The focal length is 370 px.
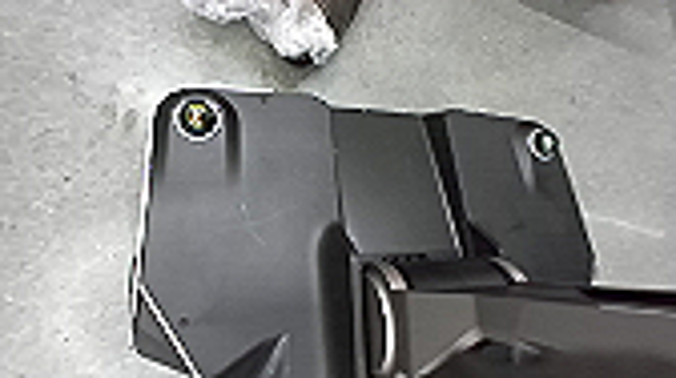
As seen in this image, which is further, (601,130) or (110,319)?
(601,130)

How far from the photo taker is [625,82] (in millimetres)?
1235

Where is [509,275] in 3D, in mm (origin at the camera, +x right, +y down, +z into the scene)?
(193, 98, 411)

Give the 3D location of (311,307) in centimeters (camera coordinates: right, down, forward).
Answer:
(-2.9, 13.5, 41.3)

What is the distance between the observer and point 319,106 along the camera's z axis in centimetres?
51.7

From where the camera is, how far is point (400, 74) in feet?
3.063

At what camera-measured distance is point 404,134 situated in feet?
1.973

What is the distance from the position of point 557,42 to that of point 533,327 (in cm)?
122.9

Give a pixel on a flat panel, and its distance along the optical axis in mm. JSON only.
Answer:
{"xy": [400, 191], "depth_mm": 547}

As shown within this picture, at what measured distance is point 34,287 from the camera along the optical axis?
0.619m

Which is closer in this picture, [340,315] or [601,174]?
[340,315]

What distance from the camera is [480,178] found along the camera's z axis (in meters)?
0.561

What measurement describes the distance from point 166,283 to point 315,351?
17.7cm

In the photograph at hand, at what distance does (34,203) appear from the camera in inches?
25.18

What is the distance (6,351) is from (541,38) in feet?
4.889

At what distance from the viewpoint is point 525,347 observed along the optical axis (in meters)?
0.238

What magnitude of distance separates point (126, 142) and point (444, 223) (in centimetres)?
60.0

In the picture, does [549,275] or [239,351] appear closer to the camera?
[239,351]
